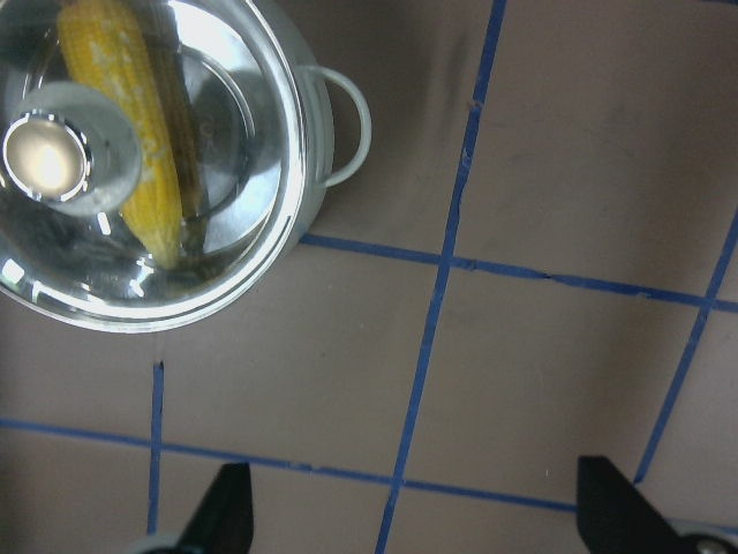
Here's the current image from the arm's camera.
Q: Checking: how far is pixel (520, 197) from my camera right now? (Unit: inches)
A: About 17.7in.
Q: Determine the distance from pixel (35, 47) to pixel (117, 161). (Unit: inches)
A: About 6.0in.
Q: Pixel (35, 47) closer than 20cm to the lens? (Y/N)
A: N.
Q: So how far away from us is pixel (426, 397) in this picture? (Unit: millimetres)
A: About 510mm.
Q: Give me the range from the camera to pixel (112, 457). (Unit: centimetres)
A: About 54.3cm.
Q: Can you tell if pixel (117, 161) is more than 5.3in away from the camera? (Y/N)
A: Y.
